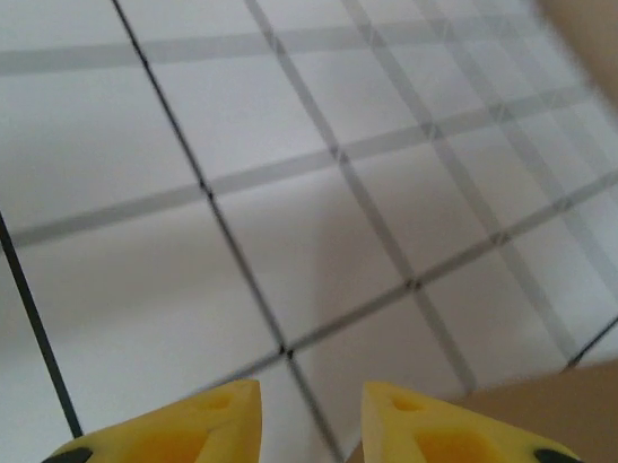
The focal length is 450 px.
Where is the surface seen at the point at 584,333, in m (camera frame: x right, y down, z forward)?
(0.209, 0.078, 0.337)

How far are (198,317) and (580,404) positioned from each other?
0.16 meters

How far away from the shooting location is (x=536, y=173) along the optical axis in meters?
0.40

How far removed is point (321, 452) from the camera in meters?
0.22

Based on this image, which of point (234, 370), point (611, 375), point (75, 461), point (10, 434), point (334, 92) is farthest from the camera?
point (334, 92)

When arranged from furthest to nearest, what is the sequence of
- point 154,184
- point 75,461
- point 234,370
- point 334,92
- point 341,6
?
point 341,6 > point 334,92 > point 154,184 > point 234,370 > point 75,461

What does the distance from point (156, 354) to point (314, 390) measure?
0.08 m

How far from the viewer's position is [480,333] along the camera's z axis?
294mm

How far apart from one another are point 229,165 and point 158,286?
8.6 centimetres

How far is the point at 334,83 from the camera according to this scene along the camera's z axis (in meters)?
0.34

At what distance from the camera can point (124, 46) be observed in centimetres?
27.2

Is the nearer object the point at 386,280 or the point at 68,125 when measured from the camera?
the point at 68,125

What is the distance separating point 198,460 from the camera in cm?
6.2

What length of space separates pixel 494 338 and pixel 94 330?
0.24 meters

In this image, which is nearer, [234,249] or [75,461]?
[75,461]

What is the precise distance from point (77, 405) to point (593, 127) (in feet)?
1.77

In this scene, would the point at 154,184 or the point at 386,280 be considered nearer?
the point at 154,184

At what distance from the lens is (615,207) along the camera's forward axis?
0.43 metres

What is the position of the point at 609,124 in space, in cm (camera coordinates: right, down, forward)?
(33.9, -12.0, 50.5)

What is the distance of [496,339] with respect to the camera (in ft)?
0.97

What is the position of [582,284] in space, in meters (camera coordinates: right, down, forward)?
(0.222, 0.043, 0.361)

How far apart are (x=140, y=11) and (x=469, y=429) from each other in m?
0.31

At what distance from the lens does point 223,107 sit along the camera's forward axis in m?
0.28
